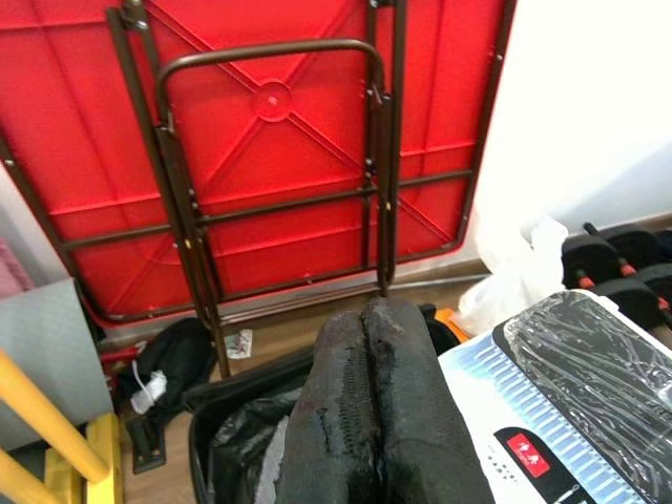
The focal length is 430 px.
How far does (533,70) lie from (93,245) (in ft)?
3.175

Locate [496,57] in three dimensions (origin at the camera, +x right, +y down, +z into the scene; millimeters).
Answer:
(289, -361, 800)

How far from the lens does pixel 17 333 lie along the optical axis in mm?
699

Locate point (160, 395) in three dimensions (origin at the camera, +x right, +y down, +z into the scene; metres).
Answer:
(-0.406, 0.326, 0.944)

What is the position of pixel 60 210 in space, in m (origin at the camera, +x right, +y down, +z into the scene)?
(-0.490, -0.067, 0.735)

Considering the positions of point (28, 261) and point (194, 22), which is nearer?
point (194, 22)

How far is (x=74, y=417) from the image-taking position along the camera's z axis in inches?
29.96

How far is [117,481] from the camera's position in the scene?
842 millimetres

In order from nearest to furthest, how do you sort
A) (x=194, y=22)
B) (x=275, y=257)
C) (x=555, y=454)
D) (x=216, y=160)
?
(x=555, y=454)
(x=194, y=22)
(x=216, y=160)
(x=275, y=257)

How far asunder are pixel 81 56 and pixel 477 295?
91.7 cm

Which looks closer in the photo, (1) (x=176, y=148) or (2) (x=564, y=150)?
(1) (x=176, y=148)

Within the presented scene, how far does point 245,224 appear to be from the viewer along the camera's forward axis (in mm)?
853

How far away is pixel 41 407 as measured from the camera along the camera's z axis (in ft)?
2.200

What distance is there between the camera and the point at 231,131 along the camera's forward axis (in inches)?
28.80

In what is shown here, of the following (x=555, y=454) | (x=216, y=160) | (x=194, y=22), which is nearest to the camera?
(x=555, y=454)

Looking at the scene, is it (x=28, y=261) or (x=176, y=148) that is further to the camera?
(x=28, y=261)

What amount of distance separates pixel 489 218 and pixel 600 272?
35.2 cm

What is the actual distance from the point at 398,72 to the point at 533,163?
0.558 metres

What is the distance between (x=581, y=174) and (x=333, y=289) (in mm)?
752

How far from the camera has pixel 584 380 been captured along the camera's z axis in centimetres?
34.3

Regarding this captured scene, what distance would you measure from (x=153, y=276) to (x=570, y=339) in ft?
2.524

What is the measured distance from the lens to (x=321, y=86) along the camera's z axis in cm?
72.9

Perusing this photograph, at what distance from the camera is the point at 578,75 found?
966 mm
